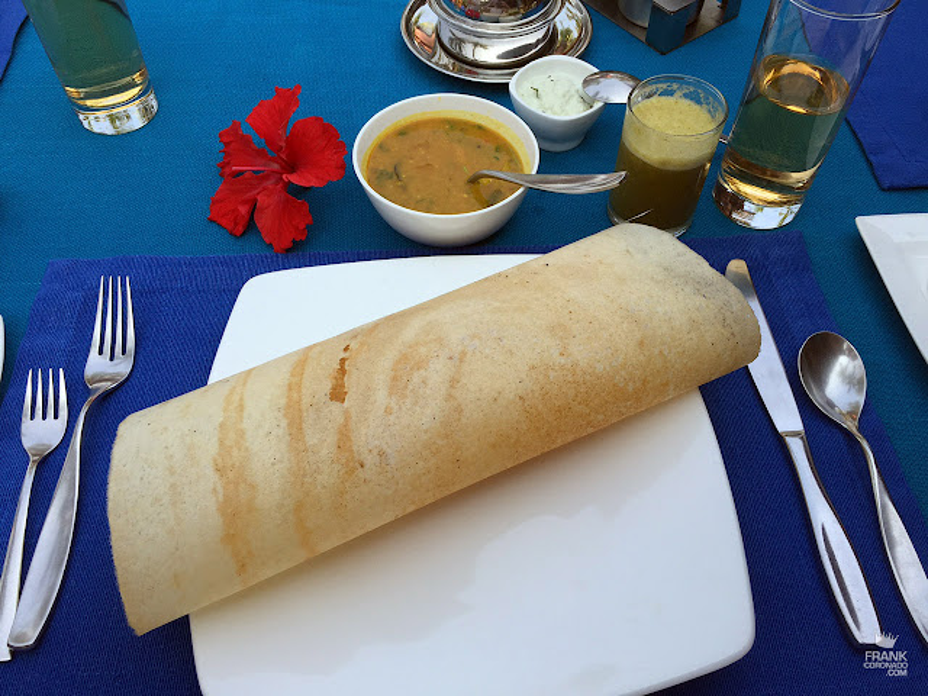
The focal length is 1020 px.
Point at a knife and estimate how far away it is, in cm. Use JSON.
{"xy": [809, 479], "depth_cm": 51.4}
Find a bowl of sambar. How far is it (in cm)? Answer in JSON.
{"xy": [442, 164], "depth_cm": 61.5}
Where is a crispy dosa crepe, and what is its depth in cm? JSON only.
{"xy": [409, 412], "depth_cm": 45.9}
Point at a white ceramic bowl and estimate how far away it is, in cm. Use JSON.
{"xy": [456, 221], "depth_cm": 57.0}
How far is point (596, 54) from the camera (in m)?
0.721
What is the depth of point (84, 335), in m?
0.567
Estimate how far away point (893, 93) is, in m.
0.698
